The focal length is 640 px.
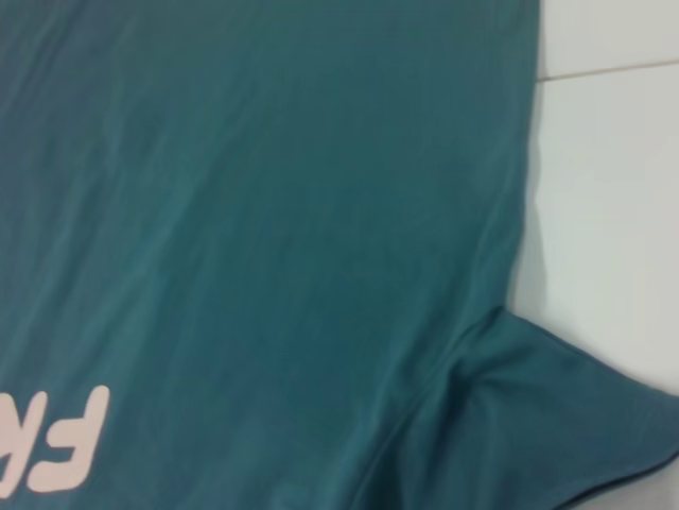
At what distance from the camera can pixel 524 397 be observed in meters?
0.230

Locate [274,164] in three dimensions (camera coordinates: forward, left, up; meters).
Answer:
(0.339, 0.038, 0.049)

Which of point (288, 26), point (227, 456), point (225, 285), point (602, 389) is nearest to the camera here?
point (602, 389)

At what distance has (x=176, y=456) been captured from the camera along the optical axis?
26.8cm

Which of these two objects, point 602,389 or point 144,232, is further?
point 144,232

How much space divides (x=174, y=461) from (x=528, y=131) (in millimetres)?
211

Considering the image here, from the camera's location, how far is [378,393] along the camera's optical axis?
0.249 meters

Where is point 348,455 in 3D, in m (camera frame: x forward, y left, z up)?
(0.241, -0.001, -0.074)

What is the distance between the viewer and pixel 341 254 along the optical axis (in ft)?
0.960

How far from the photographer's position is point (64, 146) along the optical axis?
1.339 ft

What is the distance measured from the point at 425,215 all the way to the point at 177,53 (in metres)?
0.226

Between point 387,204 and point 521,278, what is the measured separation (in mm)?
73

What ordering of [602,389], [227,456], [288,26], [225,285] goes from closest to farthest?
[602,389] → [227,456] → [225,285] → [288,26]

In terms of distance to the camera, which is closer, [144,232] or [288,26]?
[144,232]

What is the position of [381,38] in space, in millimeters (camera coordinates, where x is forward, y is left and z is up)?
(361, -20, 122)

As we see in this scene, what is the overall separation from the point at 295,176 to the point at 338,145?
1.09 inches

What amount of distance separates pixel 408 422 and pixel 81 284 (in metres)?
0.197

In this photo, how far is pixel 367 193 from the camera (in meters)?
0.306

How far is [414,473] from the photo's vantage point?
0.752 ft

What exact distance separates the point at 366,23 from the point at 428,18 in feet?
0.121

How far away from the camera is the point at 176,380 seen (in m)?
0.288

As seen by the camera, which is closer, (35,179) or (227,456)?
(227,456)

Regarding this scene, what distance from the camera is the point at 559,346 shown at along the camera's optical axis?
23.5cm
